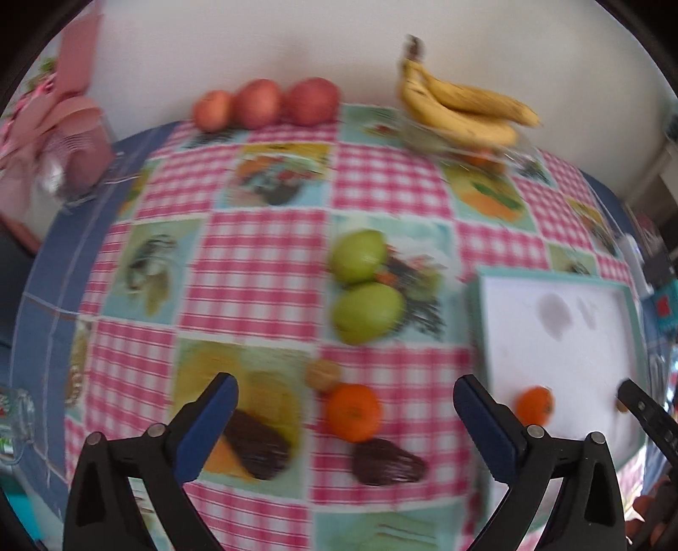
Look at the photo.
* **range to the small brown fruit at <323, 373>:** 162 mm
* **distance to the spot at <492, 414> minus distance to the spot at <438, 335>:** -122 mm
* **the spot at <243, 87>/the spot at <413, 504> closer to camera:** the spot at <413, 504>
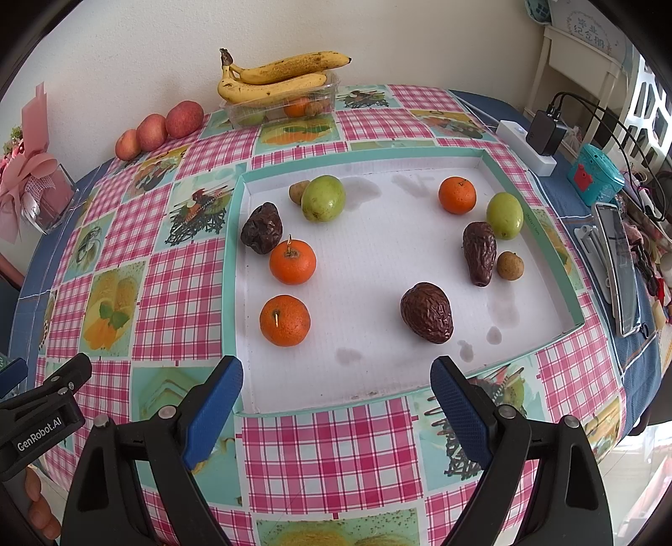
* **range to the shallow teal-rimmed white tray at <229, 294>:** 186 mm
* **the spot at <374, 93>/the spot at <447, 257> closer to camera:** the spot at <447, 257>
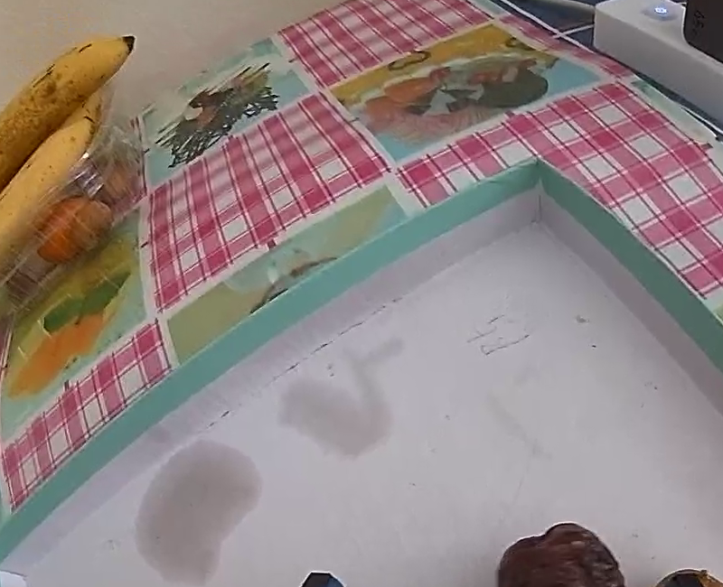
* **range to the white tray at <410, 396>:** 184 mm
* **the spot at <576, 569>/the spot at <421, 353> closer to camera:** the spot at <576, 569>
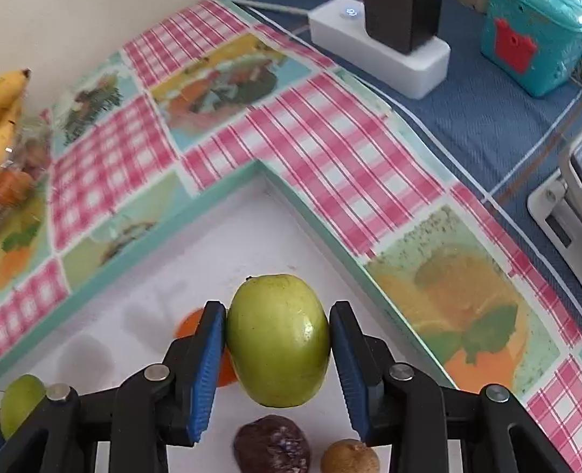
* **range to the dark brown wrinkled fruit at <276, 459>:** 114 mm
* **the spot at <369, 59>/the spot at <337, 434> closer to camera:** the spot at <337, 434>
